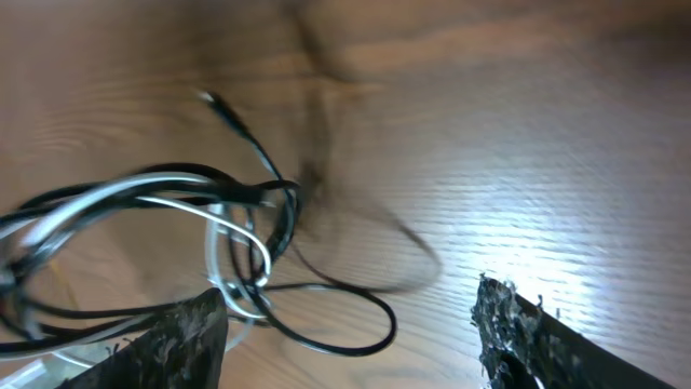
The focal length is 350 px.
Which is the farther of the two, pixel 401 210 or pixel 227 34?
pixel 227 34

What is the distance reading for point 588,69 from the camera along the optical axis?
0.13 metres

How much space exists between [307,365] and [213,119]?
0.24 m

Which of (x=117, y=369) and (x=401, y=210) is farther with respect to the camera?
(x=401, y=210)

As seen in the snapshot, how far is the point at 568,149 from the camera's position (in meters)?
0.14

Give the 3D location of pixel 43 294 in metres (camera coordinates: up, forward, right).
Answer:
(-0.243, 0.834, -0.717)

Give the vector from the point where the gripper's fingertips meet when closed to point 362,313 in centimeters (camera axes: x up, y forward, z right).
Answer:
(-5.4, 16.2, 1.5)

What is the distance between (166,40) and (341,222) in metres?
0.20

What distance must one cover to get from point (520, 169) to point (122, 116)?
38.8cm

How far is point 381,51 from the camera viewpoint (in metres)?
0.18

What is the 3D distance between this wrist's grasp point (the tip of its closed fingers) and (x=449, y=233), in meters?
0.11

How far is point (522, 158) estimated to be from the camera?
0.16 metres

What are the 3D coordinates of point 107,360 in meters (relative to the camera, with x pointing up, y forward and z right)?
(-0.029, 0.060, -0.041)

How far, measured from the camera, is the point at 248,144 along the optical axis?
0.870 feet

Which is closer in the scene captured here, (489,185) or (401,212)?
(489,185)

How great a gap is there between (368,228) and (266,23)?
143 mm

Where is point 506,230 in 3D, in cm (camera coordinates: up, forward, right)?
(-1.9, 17.2, 8.1)

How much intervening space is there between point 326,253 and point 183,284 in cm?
27.0

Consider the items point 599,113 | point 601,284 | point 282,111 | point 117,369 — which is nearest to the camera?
point 117,369

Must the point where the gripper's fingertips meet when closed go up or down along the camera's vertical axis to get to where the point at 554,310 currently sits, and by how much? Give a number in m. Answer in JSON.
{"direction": "down", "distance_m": 0.023}

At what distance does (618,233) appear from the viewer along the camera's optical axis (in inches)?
5.70

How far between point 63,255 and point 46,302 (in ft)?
0.53

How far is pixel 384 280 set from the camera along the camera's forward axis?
232mm

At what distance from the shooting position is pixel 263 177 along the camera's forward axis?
0.27 meters

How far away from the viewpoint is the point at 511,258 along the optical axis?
6.92 inches

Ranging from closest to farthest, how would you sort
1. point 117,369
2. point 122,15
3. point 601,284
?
1. point 117,369
2. point 601,284
3. point 122,15

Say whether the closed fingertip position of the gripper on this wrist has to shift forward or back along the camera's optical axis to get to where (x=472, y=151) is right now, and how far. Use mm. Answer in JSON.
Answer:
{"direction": "forward", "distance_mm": 74}
